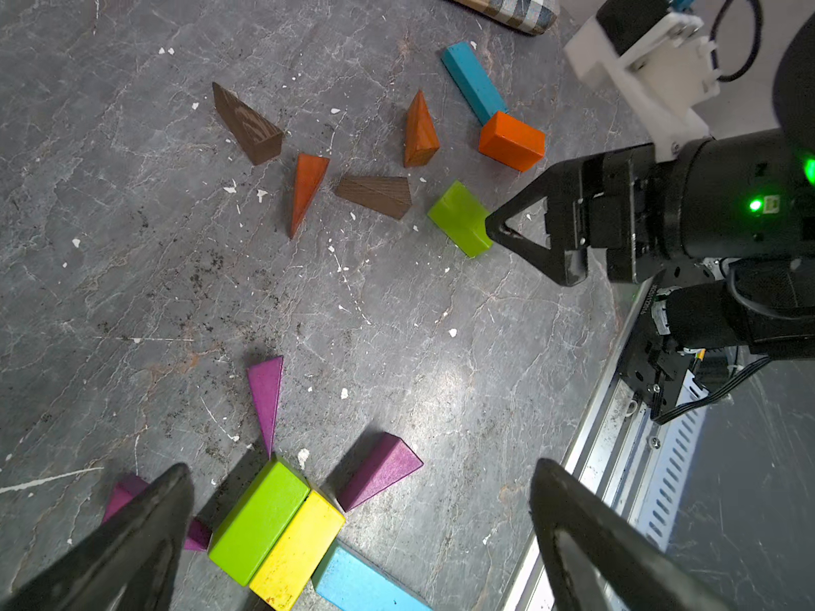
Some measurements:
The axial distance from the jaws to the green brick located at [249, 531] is 2.4 in.
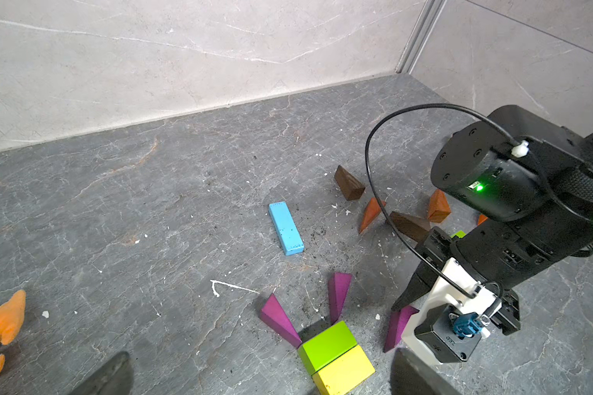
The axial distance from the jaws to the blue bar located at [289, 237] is 10.9 in.
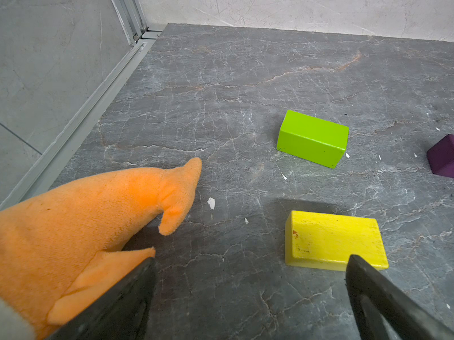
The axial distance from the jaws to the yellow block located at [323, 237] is 1.1 in.
